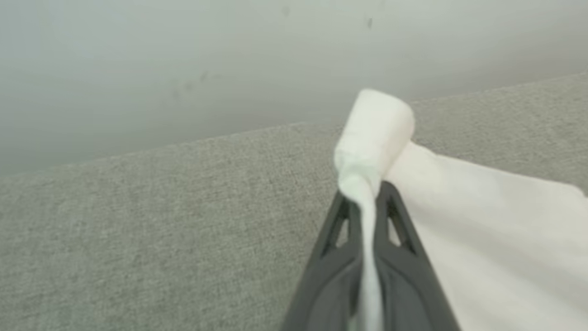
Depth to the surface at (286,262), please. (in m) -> approximately 0.152 metres
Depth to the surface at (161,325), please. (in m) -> approximately 0.139 metres
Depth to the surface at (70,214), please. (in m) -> approximately 0.179 metres
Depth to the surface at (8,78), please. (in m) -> approximately 0.355 metres
